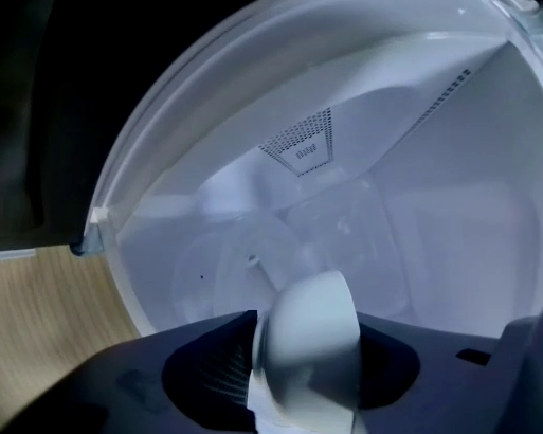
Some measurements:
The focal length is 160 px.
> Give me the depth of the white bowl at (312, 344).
~5.2 centimeters
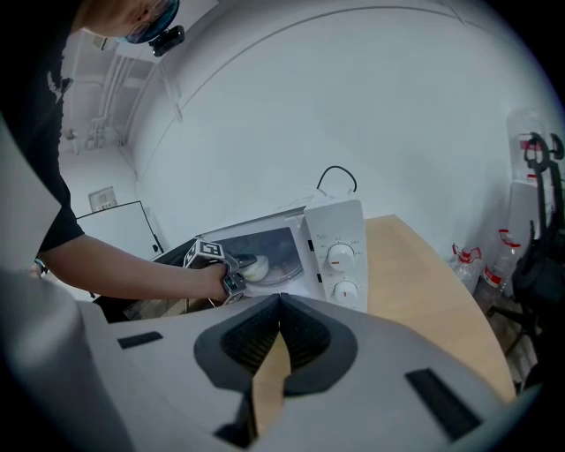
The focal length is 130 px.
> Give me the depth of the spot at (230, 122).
~70.4 centimeters
